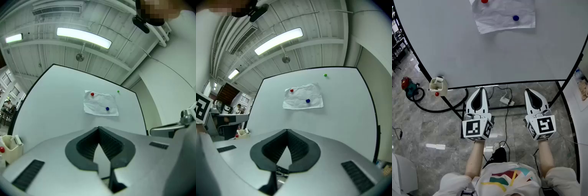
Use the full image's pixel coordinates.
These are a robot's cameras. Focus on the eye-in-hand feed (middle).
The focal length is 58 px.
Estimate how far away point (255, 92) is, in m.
3.401
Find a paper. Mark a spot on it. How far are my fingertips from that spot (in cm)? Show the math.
Where the fingertips would meet: at (284, 126), depth ~ 10.7 cm
Paper: at (304, 96), depth ~ 44.6 cm
Forward = object depth - fingertip depth = 44.6 - 10.7 = 33.9 cm
Right of the fingertips ~ 13.3 cm
Down from the fingertips ~ -7.1 cm
Straight-line distance = sqrt(forward**2 + right**2 + down**2) = sqrt(33.9**2 + 13.3**2 + (-7.1)**2) = 37.1 cm
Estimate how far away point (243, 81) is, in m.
2.512
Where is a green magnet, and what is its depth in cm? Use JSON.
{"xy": [325, 75], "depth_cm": 45.3}
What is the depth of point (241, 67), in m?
1.806
